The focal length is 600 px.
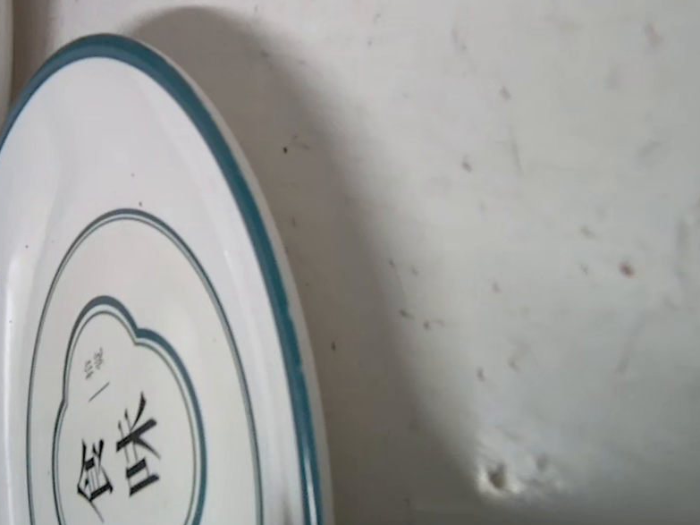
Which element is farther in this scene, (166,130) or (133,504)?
(133,504)

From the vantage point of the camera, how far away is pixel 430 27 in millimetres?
90

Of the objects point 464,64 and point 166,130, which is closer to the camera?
point 464,64

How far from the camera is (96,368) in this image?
5.98 inches

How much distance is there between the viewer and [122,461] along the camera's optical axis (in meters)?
0.143

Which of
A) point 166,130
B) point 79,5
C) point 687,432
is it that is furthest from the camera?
point 79,5

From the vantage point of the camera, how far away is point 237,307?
0.359 ft

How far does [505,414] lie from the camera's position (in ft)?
0.277

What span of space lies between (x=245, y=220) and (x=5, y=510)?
158mm

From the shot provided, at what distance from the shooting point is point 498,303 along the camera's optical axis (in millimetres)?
84

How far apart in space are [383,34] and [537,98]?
1.12 inches

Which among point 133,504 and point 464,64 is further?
point 133,504

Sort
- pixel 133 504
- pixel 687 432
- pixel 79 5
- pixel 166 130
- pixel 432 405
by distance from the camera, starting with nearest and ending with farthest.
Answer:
pixel 687 432
pixel 432 405
pixel 166 130
pixel 133 504
pixel 79 5

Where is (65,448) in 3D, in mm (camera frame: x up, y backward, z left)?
(-49, -165, 80)

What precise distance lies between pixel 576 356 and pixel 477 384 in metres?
0.015

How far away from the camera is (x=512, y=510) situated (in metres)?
0.084

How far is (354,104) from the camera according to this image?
10.0 cm

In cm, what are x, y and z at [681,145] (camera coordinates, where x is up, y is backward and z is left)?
(1.2, -6.9, -3.6)

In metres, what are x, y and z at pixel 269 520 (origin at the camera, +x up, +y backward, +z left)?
(-0.041, -0.103, 0.014)

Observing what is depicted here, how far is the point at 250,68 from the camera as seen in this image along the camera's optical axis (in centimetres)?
11.9

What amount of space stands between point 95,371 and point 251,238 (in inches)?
3.47

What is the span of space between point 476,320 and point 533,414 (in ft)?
0.044

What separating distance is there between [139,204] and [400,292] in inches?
2.77
